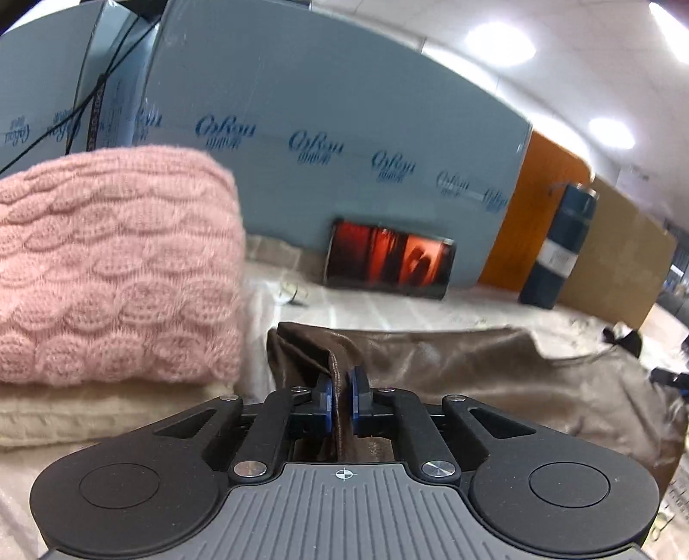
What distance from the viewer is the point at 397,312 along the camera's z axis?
0.314 metres

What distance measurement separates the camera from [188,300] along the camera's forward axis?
0.409 ft

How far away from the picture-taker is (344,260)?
32.7cm

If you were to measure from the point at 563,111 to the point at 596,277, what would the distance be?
15.351 feet

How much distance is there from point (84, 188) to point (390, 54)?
0.931ft

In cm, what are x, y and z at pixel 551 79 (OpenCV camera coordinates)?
(246.3, -259.8, 259.0)

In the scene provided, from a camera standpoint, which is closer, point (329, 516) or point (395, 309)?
point (329, 516)

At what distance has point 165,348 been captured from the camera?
0.380 feet

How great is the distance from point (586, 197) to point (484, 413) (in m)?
0.472

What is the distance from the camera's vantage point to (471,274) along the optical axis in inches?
17.33

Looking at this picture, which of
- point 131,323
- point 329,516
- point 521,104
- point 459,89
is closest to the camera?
point 329,516

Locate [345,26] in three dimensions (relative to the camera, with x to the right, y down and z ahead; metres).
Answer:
(0.000, -0.248, 0.217)

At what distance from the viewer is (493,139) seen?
1.111ft

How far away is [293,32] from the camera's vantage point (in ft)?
0.681

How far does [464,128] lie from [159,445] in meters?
0.388

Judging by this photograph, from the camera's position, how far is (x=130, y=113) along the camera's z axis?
199mm

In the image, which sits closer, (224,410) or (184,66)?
(224,410)
